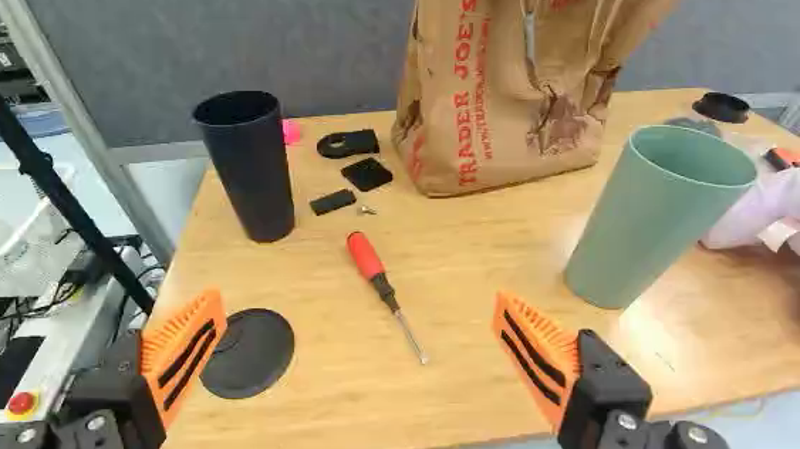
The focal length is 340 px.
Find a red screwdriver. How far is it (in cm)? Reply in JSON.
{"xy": [374, 272], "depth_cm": 37.7}
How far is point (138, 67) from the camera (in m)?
0.640
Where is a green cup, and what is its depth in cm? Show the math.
Position in the image: (658, 216)
Opposite edges: (614, 167), (691, 246)
Span in the image = sqrt((691 - 614)**2 + (246 - 167)**2) = 110 px
Real span ~ 8.8 cm
Depth = focal length * real span / span in the image = 340 * 8.8 / 110 = 27.2 cm
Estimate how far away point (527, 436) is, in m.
0.270
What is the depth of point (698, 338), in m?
0.317
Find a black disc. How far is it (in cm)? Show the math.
Position in the image: (249, 355)
Opposite edges: (231, 398), (273, 311)
Span in the image = sqrt((273 - 231)**2 + (398 - 311)**2) = 97 px
Real span ~ 8.9 cm
Depth = focal length * real span / span in the image = 340 * 8.9 / 97 = 31.2 cm
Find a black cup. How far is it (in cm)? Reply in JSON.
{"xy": [249, 168], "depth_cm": 36.3}
